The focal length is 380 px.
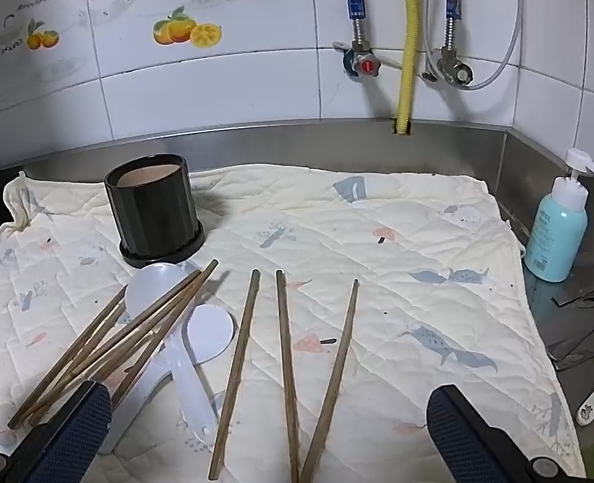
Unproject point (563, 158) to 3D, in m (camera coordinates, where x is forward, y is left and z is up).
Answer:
(0.418, -0.371, 0.122)

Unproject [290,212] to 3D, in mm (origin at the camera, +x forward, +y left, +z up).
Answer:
(526, 9, 41)

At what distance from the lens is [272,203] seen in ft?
1.781

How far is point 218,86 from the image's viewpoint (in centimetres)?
51.2

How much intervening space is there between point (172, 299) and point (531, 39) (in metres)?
0.603

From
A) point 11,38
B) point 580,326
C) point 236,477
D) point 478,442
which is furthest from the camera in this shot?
point 11,38

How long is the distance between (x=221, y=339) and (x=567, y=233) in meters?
0.400

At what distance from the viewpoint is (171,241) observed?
0.430m

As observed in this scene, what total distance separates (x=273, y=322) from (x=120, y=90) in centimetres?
42.9

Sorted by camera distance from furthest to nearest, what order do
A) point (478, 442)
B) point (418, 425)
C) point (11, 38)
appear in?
point (11, 38), point (418, 425), point (478, 442)

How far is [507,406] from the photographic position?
0.254m

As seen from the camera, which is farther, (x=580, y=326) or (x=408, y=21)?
(x=408, y=21)

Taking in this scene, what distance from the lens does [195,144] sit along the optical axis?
1.750ft

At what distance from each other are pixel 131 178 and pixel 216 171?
0.139m

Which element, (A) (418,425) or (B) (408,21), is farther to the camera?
(B) (408,21)

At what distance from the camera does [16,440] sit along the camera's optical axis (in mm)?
225

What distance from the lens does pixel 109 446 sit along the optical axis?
0.233 meters

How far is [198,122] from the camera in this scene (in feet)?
1.775

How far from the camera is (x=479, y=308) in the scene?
0.351 meters

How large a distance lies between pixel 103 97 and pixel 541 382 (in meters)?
0.676

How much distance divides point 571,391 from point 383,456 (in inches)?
8.01

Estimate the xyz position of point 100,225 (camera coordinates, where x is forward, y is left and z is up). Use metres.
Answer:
(0.532, 0.307, 0.029)

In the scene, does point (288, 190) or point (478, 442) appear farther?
point (288, 190)
